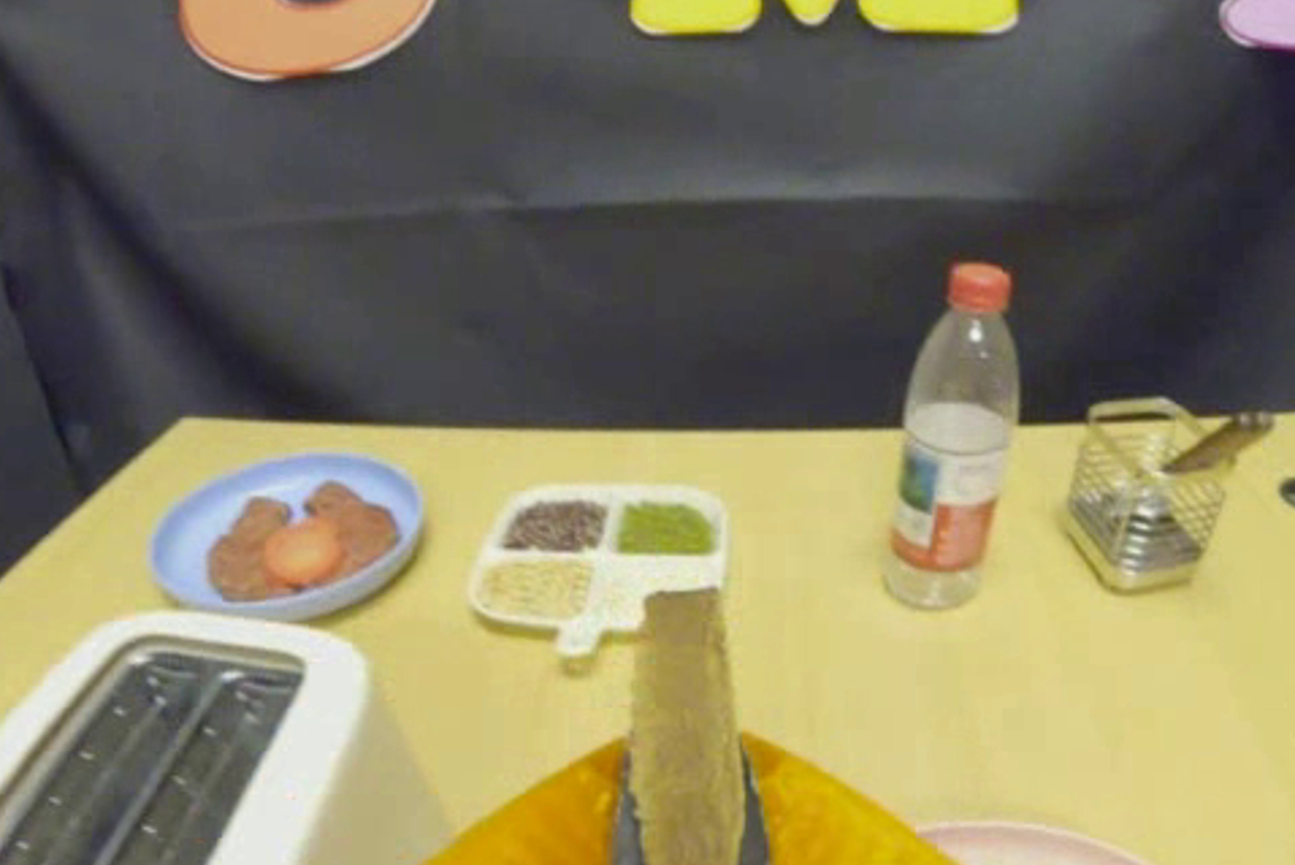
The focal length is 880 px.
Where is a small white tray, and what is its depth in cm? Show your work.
Position in the image: (621, 578)
Edge pixels: (472, 570), (724, 570)
Span in pixels = 724 − 472 = 252 px
Physical span ≈ 16.2 cm
Distance from the camera = focal length × physical span / span in pixels = 880 × 16.2 / 252 = 56.6 cm
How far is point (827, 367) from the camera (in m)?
0.859
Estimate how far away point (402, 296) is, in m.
0.810
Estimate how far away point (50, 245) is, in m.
0.714
